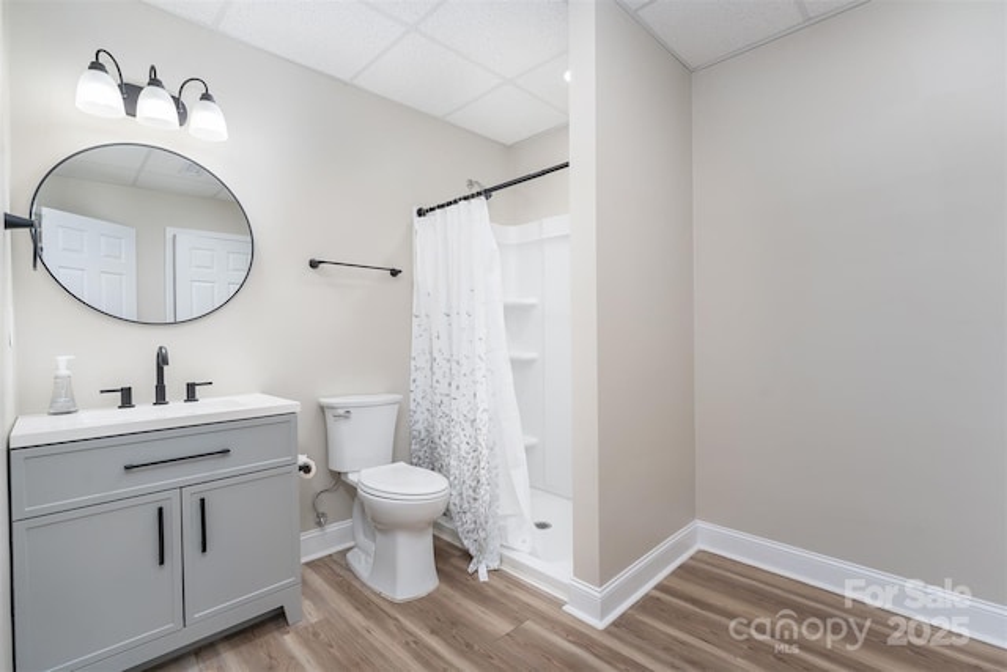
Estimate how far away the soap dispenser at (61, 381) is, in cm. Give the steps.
Edge pixels: (63, 355), (63, 414)
Physical size ≈ 20.5 cm
Apparent size = 414 - 355 = 59 px
Focal length ≈ 470 px
Distance from the camera = focal length * physical size / apparent size = 470 * 20.5 / 59 = 163.3 cm
